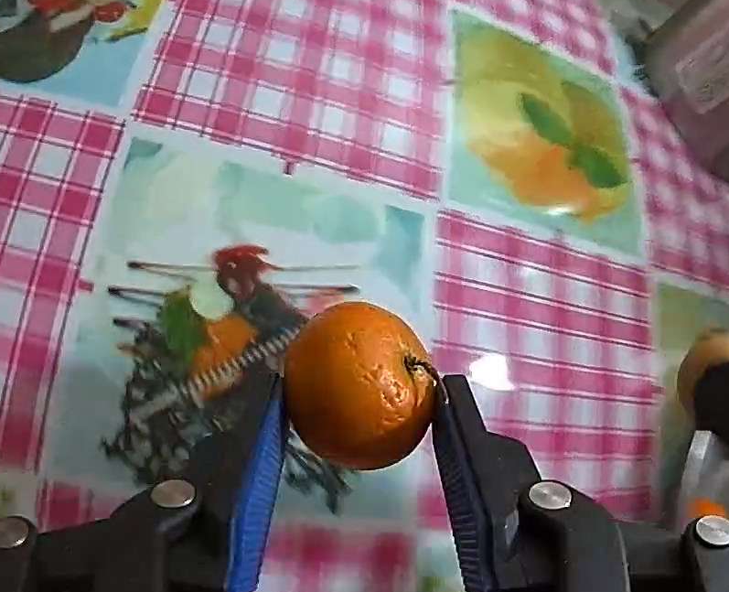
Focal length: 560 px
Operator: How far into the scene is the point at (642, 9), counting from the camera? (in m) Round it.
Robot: About 0.35m from the camera.
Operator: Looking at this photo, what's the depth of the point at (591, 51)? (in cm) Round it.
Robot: Approximately 30cm.
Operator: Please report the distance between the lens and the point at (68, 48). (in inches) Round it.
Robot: Depth: 7in.
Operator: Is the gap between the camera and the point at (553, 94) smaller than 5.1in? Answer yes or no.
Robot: no
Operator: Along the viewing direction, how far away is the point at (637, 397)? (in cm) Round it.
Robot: Its depth is about 23cm.
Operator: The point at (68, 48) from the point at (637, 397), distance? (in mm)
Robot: Somewhere around 282mm.
